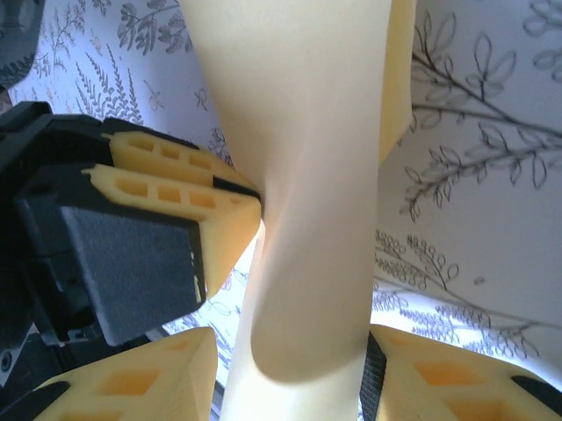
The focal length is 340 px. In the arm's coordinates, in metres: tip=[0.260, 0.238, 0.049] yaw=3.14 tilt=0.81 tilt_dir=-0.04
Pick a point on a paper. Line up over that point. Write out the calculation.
Paper: pixel (293, 69)
Going straight down, the gripper lands at: (313, 322)
Error right in the picture: about -0.029 m
Error up in the picture: about 0.068 m
Picture right, in the arm's axes = (cos(yaw), sin(yaw)) = (cos(3.14), sin(3.14)) = (-1.000, 0.002)
Picture up, in the arm's axes = (-sin(yaw), cos(yaw)) = (-0.002, -1.000)
Move = error right * picture right + error up * picture up = -0.029 * (-1.000, 0.002) + 0.068 * (-0.002, -1.000) = (0.029, -0.068) m
Target = tip + move = (0.260, 0.238) + (0.029, -0.068) = (0.289, 0.170) m
Length of the move = sqrt(0.029^2 + (-0.068)^2) = 0.074 m
Lined up before moving (within 0.02 m)? 0.074 >= 0.02, so no
